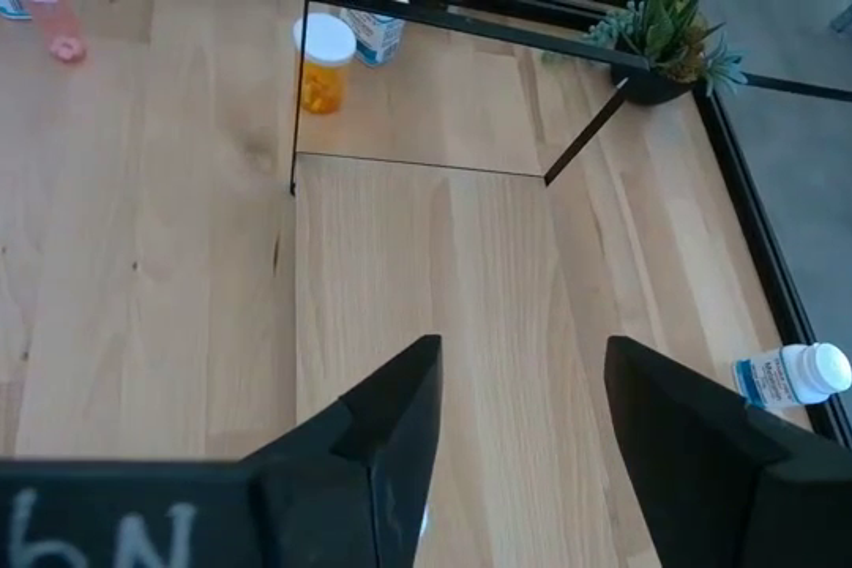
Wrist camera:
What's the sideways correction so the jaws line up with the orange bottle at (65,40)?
left 30.2 centimeters

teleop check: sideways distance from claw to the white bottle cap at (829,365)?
right 27.7 centimeters

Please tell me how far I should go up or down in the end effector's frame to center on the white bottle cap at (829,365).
down 15.3 centimeters

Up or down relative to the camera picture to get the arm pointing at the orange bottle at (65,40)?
up

